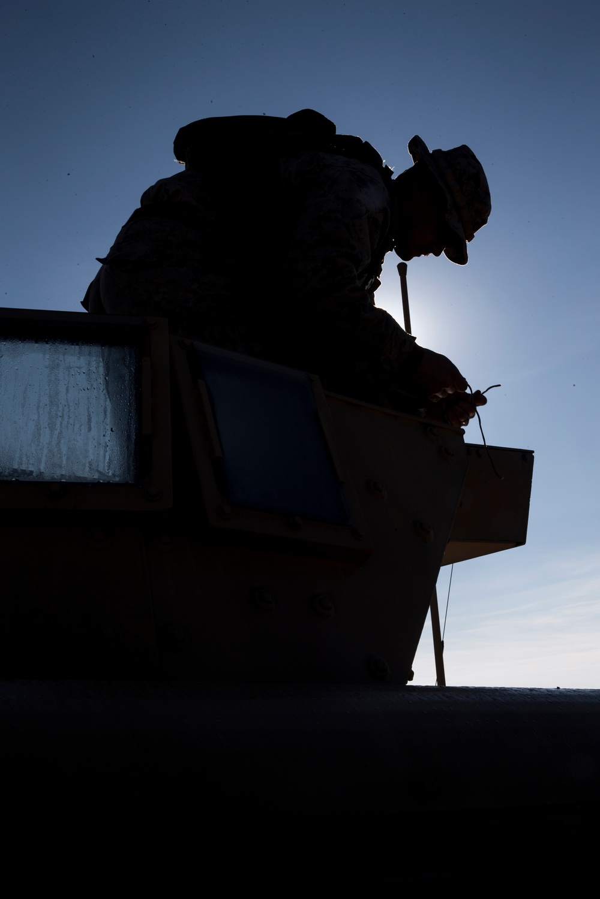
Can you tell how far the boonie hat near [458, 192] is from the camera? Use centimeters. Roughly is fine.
313 centimeters
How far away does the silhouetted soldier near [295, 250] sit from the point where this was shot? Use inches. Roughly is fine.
102 inches
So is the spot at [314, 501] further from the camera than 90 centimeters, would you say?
yes
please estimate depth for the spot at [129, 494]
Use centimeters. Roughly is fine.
201 centimeters
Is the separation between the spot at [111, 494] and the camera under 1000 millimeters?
no
